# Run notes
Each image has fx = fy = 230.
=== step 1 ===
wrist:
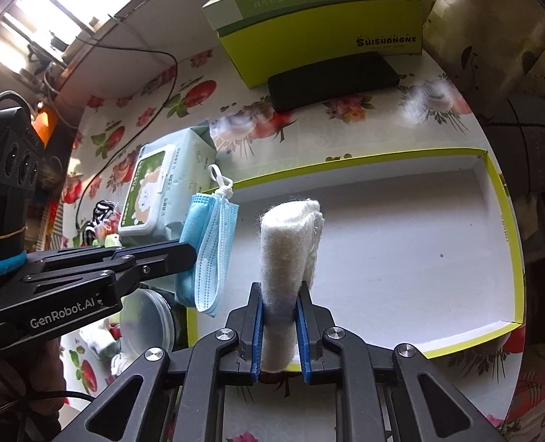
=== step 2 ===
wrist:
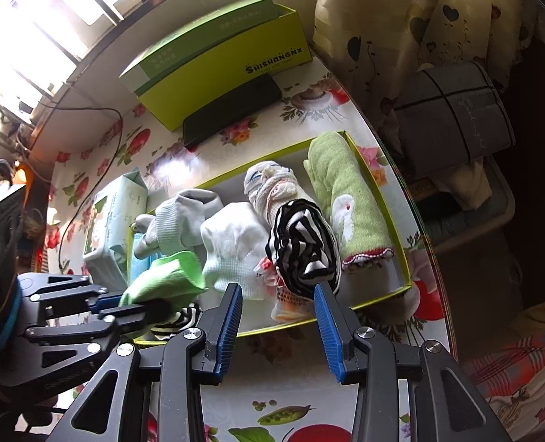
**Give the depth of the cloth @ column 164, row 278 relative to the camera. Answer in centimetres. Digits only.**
13.5

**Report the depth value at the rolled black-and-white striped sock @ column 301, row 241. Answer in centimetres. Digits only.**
15.6

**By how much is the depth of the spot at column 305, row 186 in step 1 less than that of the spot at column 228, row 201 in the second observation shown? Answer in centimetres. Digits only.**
4.7

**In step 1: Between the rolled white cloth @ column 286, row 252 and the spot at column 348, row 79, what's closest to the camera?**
rolled white cloth @ column 286, row 252

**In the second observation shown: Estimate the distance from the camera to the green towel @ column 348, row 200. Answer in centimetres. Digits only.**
15.5

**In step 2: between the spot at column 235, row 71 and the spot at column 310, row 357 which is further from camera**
spot at column 235, row 71

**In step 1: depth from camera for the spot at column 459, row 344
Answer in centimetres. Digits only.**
10.7

